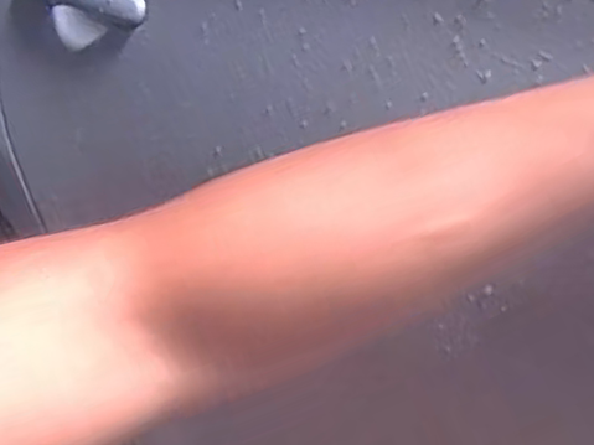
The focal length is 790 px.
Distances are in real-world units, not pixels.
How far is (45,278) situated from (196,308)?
0.159 ft

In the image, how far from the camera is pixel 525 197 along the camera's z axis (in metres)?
0.273

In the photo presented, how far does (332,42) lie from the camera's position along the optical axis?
0.548 m

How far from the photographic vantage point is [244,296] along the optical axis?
0.273m

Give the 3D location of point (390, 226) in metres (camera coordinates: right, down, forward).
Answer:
(0.033, 0.001, 0.273)

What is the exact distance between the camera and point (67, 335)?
9.80 inches

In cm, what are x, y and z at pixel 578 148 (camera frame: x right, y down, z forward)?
(10.0, -2.7, 27.3)

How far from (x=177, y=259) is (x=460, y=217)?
0.097m

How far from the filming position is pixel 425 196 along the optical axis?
27.7cm

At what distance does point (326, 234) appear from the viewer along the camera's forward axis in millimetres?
272

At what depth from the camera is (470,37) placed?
1.550ft

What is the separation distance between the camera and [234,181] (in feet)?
0.953

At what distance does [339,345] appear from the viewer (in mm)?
296

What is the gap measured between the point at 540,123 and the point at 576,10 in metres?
0.178

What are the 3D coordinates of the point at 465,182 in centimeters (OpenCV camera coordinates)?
(6.1, -1.5, 28.0)
